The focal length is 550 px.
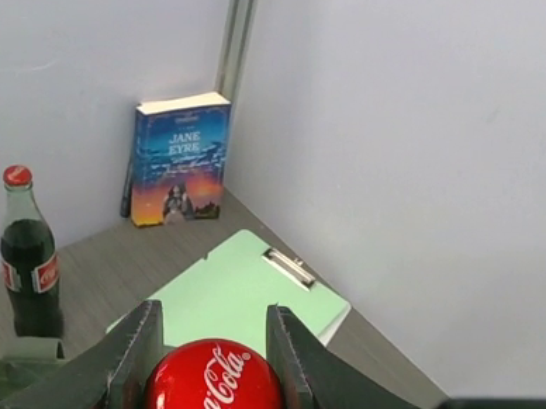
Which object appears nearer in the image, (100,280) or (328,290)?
(100,280)

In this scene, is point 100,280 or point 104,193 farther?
point 104,193

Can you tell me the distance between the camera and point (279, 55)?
81.7cm

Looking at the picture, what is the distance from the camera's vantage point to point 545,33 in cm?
55.8

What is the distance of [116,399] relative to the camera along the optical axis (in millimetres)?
82

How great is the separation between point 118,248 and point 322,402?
0.82 metres

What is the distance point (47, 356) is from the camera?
0.38 meters

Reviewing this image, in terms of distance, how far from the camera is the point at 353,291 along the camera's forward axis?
0.87 metres

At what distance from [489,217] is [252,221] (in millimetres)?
424

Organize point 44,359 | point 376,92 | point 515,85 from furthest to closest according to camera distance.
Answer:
point 376,92 → point 515,85 → point 44,359

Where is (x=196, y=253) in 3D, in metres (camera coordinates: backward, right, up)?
(-0.888, -0.125, -0.081)

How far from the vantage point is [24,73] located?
2.134 ft

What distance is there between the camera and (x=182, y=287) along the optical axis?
0.82 meters

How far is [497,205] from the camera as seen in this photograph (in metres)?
0.65

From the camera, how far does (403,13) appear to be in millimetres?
656

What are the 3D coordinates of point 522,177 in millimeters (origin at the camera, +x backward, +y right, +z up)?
(-616, 266, 27)

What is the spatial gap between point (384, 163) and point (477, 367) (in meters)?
0.30

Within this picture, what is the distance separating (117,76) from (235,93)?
217 millimetres

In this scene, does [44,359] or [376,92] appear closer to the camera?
[44,359]

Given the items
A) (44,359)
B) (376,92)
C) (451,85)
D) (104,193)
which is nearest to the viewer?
(44,359)

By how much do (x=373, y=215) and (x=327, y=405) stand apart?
723 mm

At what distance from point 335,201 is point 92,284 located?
0.38 m

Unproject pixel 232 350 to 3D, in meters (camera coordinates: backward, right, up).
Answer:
(-0.102, -0.008, -0.028)
